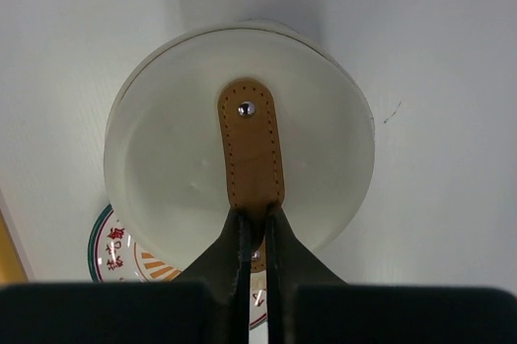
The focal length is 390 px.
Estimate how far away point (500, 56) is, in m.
0.325
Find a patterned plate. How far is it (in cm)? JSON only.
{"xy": [117, 259], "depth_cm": 38.3}
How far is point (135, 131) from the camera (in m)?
0.138
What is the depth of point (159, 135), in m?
0.139
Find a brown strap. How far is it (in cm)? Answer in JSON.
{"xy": [247, 114], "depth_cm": 13.3}
